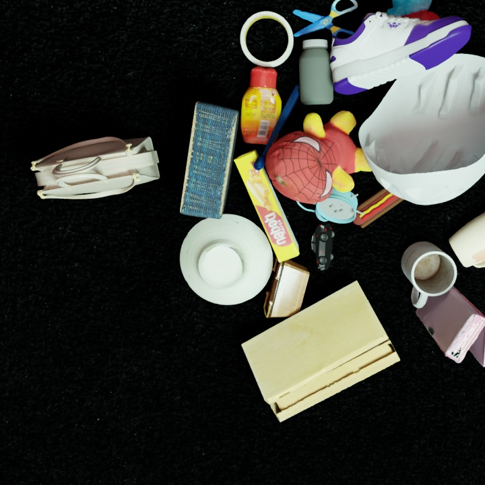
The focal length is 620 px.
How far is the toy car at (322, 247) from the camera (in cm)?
116.8
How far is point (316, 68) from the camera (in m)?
1.065
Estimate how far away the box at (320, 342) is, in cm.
114.9
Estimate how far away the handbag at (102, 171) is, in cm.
103.6
